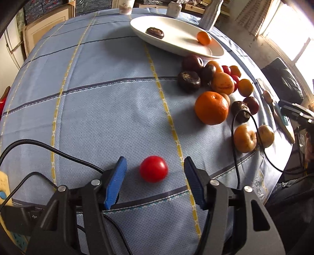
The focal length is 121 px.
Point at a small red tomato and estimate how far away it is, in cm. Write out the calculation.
Pixel: (153, 169)
Edges: (140, 175), (166, 163)
Size in pixels = √((166 - 140)² + (175 - 163)²) = 29 px
Actual size ≈ 2.8 cm
Distance from the camera = focal length · actual size / size in pixels = 121 · 2.8 / 29 = 11.7 cm
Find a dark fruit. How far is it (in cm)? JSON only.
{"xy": [154, 32], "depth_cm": 20.4}
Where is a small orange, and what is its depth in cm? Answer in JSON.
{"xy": [204, 38], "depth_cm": 24.5}
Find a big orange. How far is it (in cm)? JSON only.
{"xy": [212, 108], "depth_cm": 13.4}
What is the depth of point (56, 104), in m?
0.133
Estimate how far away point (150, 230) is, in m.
0.097
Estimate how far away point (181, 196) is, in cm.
11.9
